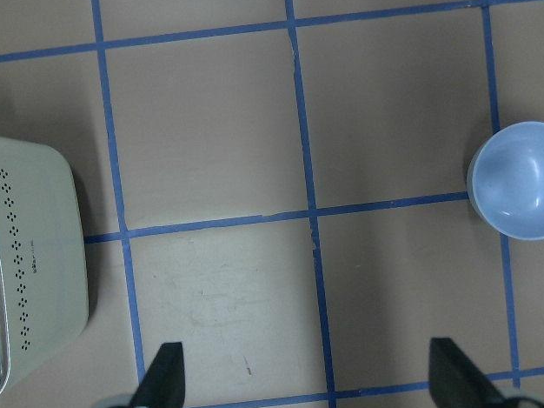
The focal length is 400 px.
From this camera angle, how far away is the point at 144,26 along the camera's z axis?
19.33 inches

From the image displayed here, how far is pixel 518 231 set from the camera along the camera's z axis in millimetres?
480

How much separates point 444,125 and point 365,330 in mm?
277

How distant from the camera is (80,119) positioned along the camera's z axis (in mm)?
498

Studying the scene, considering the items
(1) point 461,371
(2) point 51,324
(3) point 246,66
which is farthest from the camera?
(3) point 246,66

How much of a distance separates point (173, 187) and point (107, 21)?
21.8 centimetres

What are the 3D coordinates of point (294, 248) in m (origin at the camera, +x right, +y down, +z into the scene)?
(0.028, 0.056, 0.510)

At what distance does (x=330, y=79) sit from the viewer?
1.626 feet

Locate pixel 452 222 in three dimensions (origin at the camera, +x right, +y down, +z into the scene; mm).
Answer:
(229, 23, 509)

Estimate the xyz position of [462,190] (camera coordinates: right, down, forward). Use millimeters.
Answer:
(241, -18, 507)

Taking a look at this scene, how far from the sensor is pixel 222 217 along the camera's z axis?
507 mm

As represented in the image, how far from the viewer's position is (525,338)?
519 millimetres

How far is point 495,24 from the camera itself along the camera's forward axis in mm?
491

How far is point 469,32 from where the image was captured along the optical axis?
49.2 cm

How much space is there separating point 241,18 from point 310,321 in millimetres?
388

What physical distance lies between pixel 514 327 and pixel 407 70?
1.172 feet

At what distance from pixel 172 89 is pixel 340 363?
16.03 inches

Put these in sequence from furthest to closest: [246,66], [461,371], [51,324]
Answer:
1. [246,66]
2. [51,324]
3. [461,371]

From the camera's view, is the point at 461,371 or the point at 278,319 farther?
the point at 278,319

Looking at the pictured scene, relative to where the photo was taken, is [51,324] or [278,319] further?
[278,319]

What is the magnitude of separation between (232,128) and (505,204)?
0.354 meters

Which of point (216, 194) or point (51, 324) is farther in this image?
point (216, 194)

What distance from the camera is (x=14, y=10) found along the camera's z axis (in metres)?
0.490
